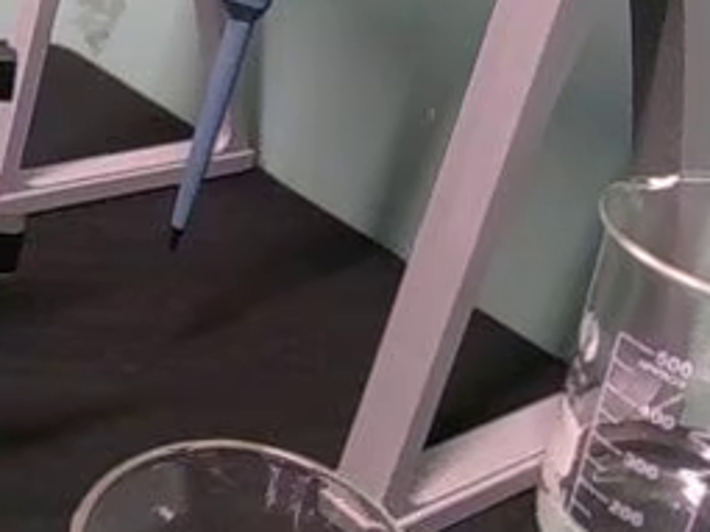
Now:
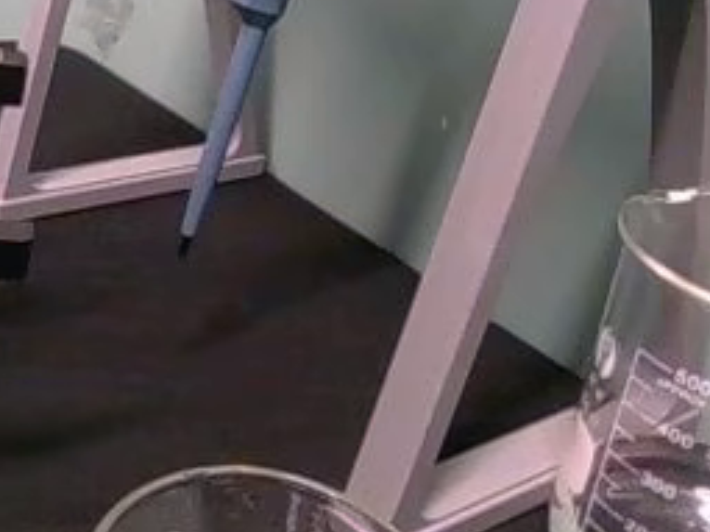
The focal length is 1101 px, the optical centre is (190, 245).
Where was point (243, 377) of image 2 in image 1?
[234, 367]
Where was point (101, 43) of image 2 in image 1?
[91, 40]
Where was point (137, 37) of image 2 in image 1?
[127, 34]
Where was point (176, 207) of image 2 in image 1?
[167, 201]
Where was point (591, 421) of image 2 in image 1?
[577, 406]
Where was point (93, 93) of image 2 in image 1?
[84, 89]
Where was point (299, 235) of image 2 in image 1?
[289, 228]
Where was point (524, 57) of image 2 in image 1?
[505, 46]
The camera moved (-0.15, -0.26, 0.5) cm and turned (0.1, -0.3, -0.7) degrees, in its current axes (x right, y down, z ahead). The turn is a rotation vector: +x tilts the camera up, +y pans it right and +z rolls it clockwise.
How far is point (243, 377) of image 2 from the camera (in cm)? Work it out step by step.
In image 1: (234, 367)
Lens distortion: small
Without the rotation = (234, 367) rotated by (-0.1, 0.3, 0.7) degrees = (238, 370)
Parallax in y = 370 - 377 = -7 px, too small to triangulate
Depth by eye ≈ 44.3 cm
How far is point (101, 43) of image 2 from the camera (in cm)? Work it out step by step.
In image 1: (91, 40)
Lens distortion: small
Without the rotation = (91, 40) rotated by (-0.1, 0.3, 0.7) degrees = (99, 41)
Parallax in x = 99 - 101 = -2 px, too small to triangulate
Depth by eye ≈ 78.9 cm
